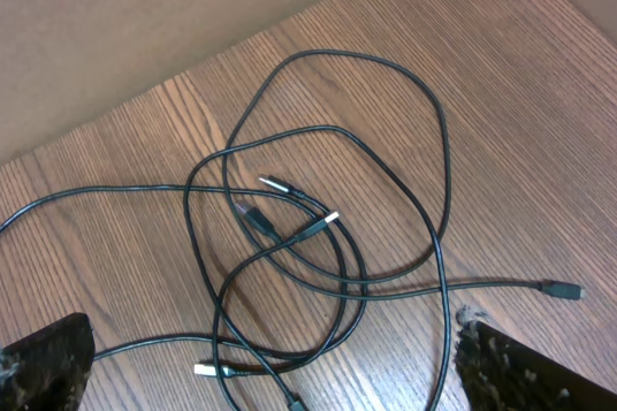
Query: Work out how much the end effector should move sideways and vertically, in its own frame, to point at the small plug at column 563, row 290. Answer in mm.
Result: 232 millimetres right, 123 millimetres down
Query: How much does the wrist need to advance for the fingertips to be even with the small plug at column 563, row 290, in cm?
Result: 17.1 centimetres
